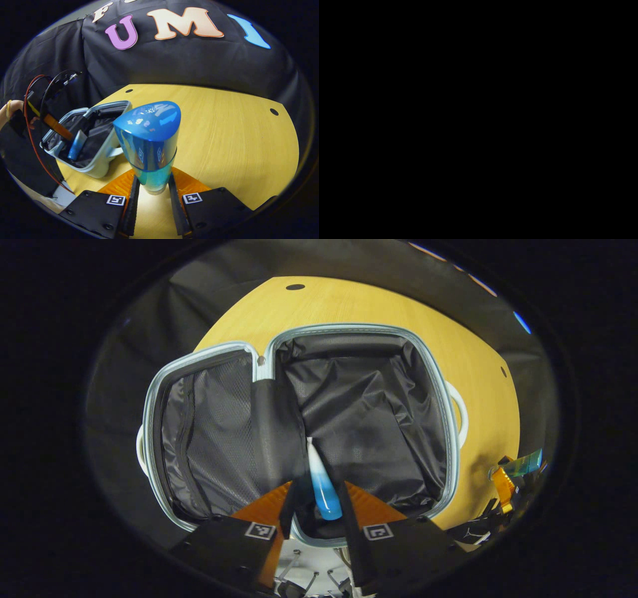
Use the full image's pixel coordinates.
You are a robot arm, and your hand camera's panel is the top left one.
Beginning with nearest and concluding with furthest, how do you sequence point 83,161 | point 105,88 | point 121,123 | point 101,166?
point 121,123, point 101,166, point 83,161, point 105,88

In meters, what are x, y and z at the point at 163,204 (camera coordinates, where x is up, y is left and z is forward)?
(-0.185, -0.012, 0.144)

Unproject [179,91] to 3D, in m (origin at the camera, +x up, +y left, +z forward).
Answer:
(0.169, -0.109, 0.547)

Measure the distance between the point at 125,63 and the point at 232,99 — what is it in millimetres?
705

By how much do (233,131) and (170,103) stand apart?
0.967ft

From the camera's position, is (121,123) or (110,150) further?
(110,150)

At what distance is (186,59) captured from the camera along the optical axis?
0.480 m

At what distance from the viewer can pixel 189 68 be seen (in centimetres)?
51.2

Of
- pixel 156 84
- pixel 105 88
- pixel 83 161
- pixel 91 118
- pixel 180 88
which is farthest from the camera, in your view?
pixel 105 88

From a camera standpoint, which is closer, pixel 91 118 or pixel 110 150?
pixel 110 150

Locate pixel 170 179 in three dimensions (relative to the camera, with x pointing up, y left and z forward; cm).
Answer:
(-7.7, -1.4, 10.3)

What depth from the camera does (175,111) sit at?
0.225ft

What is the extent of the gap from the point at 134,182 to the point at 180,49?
62.7cm

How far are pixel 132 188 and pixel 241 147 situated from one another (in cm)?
28.2

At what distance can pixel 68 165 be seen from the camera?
0.538 feet

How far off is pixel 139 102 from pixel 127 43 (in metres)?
0.471

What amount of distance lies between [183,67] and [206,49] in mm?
182

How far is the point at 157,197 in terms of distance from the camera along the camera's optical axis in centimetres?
15.9

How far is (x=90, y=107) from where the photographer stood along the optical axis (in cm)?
91.3

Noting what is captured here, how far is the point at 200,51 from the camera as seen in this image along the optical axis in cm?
41.0

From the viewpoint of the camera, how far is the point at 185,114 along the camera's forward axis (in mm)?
376

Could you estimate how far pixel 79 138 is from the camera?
284 millimetres

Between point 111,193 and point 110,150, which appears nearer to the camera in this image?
point 111,193
